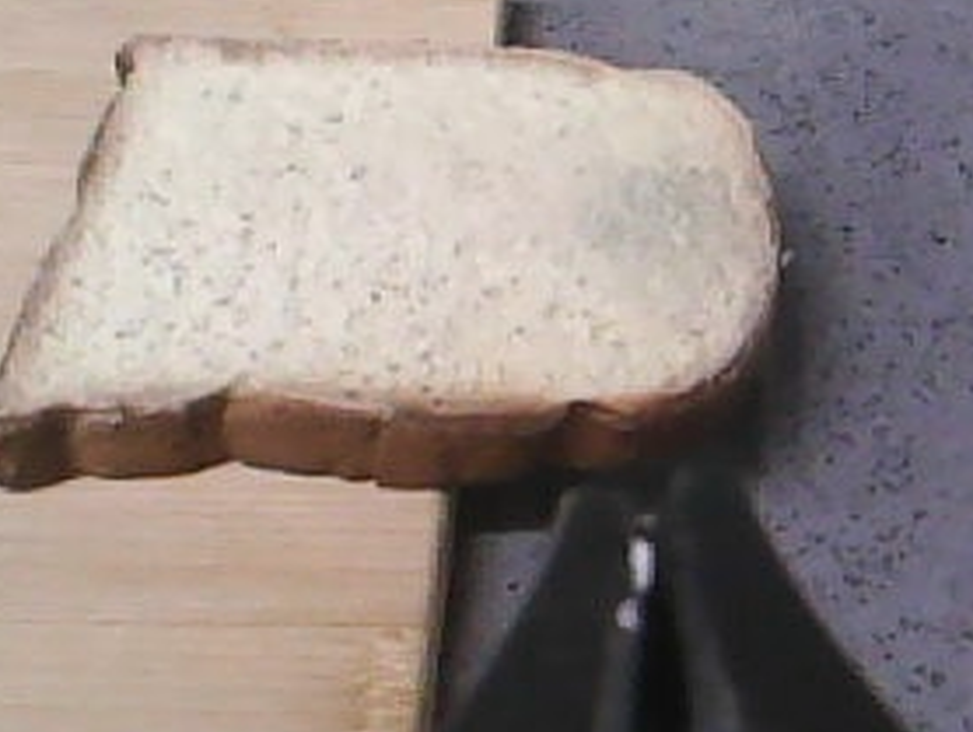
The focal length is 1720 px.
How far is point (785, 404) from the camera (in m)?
0.34
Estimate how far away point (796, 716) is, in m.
0.08
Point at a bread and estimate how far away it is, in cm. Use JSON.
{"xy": [411, 267], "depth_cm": 32.2}
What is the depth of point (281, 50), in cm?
37.1
